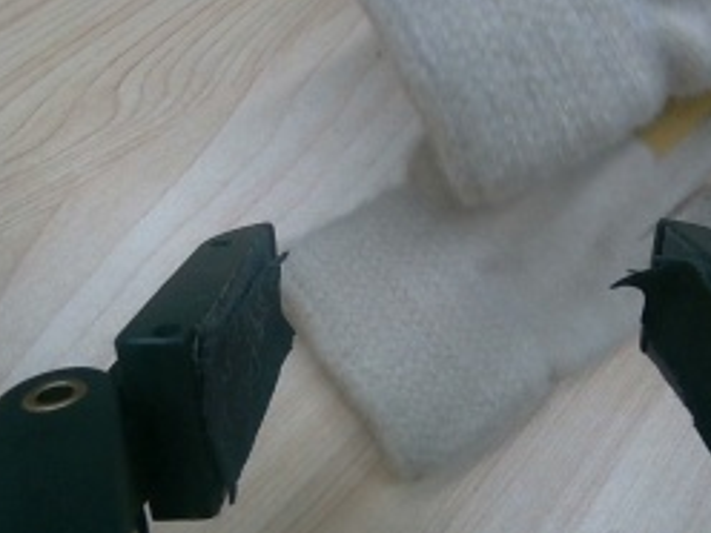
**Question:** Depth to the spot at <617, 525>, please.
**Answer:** The depth is 16.7 centimetres.

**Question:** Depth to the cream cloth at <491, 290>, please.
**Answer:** The depth is 17.9 centimetres.

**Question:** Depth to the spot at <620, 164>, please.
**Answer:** The depth is 20.5 centimetres.

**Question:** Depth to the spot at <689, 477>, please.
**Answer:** The depth is 17.4 centimetres.

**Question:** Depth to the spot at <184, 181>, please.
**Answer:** The depth is 20.6 centimetres.

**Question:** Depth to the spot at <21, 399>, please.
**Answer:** The depth is 7.5 centimetres.

